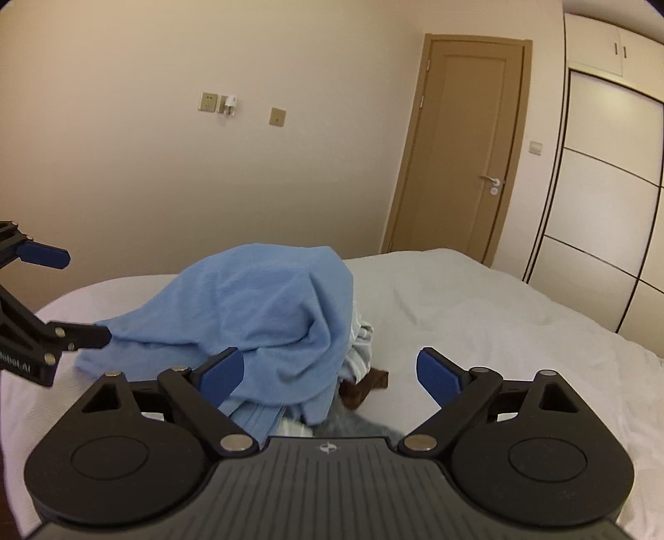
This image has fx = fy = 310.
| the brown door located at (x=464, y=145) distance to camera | 2.1 metres |
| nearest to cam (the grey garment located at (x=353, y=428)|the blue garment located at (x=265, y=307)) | the blue garment |
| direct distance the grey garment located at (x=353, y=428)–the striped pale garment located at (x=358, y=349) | 0.1 metres |
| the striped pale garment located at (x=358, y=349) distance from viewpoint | 0.4 metres |
